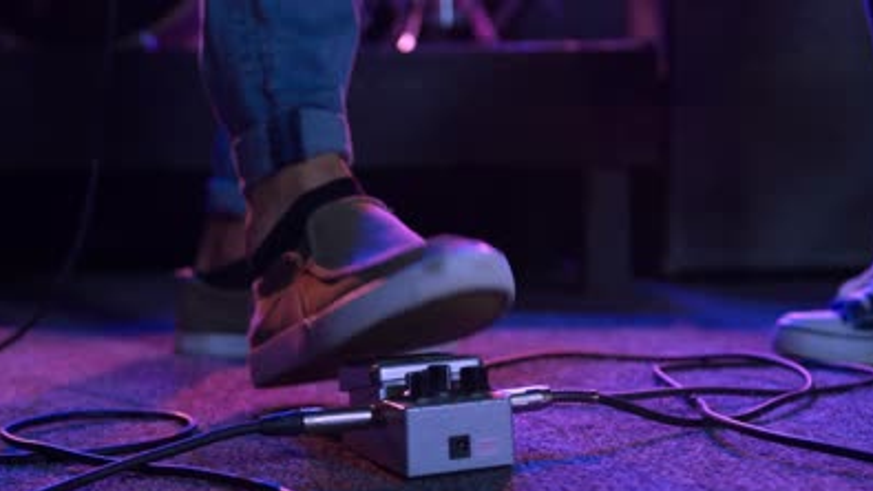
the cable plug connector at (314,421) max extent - 0.08 m
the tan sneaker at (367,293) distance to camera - 1.24 m
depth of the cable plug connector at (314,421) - 1.16 m
